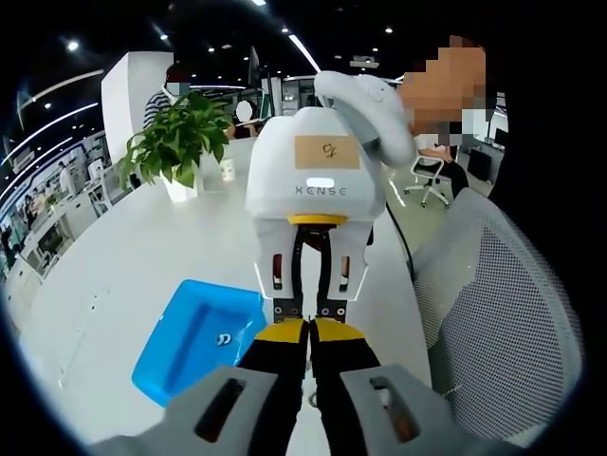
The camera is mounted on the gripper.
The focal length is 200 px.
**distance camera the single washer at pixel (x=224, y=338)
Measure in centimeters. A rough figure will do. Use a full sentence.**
In camera coordinates, the single washer at pixel (x=224, y=338) has a depth of 21 cm.

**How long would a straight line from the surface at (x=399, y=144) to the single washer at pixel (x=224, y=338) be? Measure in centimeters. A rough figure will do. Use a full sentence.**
The straight-line distance between the surface at (x=399, y=144) and the single washer at pixel (x=224, y=338) is 27 cm.

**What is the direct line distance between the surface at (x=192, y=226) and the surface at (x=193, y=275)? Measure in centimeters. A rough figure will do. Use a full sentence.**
Measured in 3D, the distance from the surface at (x=192, y=226) to the surface at (x=193, y=275) is 18 cm.

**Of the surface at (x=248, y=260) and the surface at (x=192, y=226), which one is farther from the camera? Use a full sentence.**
Of the surface at (x=192, y=226) and the surface at (x=248, y=260), the one farther from the camera is the surface at (x=192, y=226).

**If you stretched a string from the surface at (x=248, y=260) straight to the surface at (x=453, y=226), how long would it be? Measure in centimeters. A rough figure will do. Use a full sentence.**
As the crow flies, the surface at (x=248, y=260) to the surface at (x=453, y=226) is 34 cm.

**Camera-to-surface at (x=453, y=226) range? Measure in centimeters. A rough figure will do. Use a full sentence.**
The camera sees the surface at (x=453, y=226) at a depth of 24 cm.

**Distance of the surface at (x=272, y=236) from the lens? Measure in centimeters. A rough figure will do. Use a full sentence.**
In this image, the depth of the surface at (x=272, y=236) is roughly 14 cm.

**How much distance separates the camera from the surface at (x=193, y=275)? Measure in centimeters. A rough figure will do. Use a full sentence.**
The surface at (x=193, y=275) sits 31 cm from the camera.

